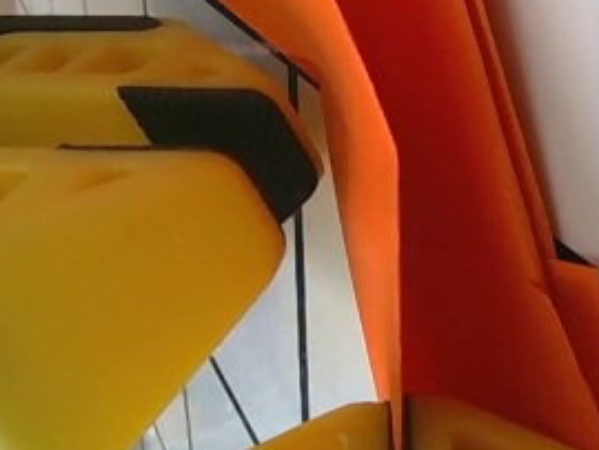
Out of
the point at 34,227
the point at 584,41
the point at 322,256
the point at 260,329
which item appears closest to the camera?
the point at 584,41

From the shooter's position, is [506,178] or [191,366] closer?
[506,178]

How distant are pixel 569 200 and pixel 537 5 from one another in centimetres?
1.7

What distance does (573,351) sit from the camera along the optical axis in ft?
0.26

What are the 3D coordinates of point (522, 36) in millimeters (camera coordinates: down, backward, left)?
(-17, -76, -20)

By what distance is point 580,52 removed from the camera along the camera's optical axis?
0.07 metres

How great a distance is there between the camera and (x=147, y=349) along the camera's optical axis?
3.80 inches

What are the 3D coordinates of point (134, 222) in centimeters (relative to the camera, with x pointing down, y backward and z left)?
(0.0, -9.2, 1.7)

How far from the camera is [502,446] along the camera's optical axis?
0.08 m

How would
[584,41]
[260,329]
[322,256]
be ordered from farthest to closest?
[260,329] → [322,256] → [584,41]

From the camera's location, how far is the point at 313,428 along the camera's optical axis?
85 mm

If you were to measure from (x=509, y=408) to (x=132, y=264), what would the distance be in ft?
0.14

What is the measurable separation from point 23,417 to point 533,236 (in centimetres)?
5.4

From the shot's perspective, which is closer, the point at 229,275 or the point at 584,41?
the point at 584,41

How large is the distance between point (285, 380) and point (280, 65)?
0.217 ft

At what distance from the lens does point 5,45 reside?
135 mm

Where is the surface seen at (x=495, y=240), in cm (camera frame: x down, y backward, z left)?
(0.1, -8.2, -1.9)

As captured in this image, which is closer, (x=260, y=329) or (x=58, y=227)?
(x=58, y=227)

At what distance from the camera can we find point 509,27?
3.06 inches

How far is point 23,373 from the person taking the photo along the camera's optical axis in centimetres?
9.1

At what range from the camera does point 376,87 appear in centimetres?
9.0
